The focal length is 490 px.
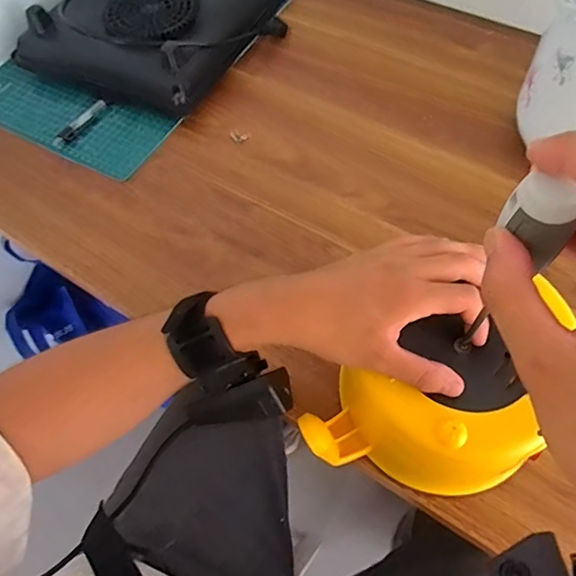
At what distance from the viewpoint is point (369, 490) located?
3.583 feet

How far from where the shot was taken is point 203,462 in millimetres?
590

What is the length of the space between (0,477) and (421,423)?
260mm

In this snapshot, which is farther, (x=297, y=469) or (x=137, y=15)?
(x=297, y=469)

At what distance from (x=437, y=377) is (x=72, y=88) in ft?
1.99

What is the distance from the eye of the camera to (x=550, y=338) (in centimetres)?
16.4

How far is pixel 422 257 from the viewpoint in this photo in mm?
325

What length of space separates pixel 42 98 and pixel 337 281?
22.25 inches

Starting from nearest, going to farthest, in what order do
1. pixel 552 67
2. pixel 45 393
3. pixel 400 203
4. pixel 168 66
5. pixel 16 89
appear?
pixel 45 393, pixel 552 67, pixel 400 203, pixel 168 66, pixel 16 89

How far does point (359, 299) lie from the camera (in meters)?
0.30

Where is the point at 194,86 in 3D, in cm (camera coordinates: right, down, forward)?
(-12.0, -25.9, 62.3)

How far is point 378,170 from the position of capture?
1.807 feet

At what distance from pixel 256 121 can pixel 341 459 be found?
1.350ft

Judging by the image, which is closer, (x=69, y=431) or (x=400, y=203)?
(x=69, y=431)

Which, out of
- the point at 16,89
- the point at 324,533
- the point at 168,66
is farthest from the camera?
the point at 324,533

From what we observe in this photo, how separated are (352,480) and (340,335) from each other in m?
0.86

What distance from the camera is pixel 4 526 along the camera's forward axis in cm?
31.8

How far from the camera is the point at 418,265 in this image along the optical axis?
31.8cm

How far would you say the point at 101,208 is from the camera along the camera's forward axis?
0.57 metres

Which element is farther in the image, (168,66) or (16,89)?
(16,89)

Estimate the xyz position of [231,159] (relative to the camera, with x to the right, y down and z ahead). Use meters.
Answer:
(-0.068, -0.157, 0.590)

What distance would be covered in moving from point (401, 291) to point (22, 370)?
25.9 centimetres

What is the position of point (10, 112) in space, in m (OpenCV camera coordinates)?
(-0.368, -0.234, 0.660)
